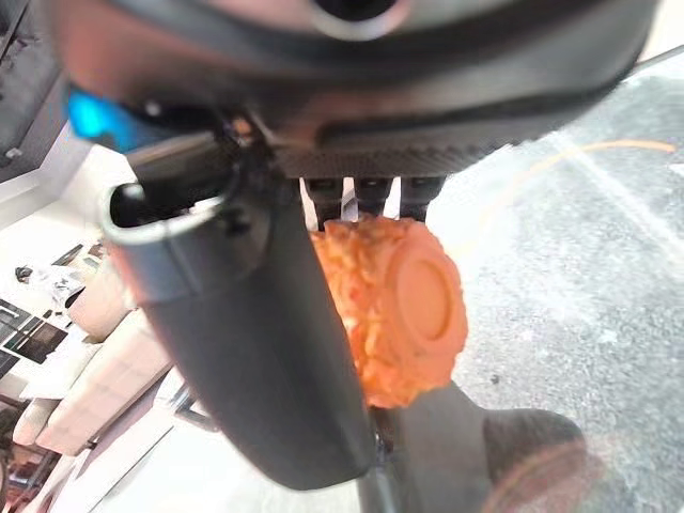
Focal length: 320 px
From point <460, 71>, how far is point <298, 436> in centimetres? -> Roughly 7.4 centimeters.
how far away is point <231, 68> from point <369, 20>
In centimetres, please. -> Roughly 1.8 centimeters.
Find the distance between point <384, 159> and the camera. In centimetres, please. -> Roughly 6.1 centimeters.
